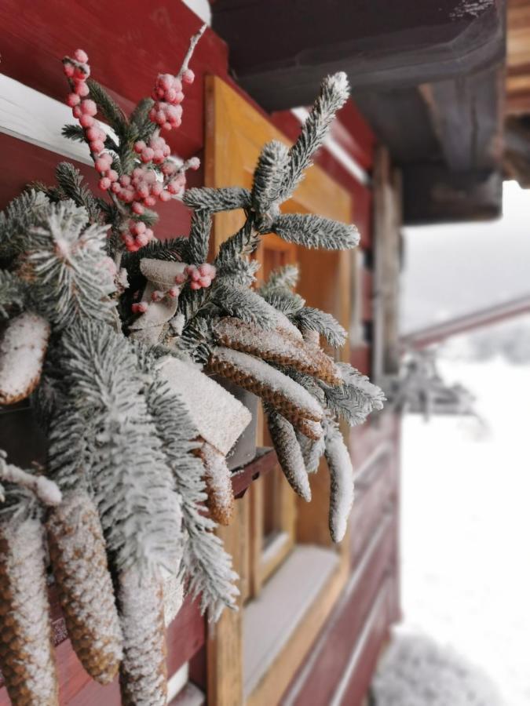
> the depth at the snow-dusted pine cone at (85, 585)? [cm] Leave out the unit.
39.4
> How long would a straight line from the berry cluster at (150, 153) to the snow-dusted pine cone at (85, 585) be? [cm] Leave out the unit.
30.1
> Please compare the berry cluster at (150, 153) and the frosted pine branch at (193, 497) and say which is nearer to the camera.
frosted pine branch
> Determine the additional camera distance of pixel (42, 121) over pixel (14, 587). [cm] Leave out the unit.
25.0
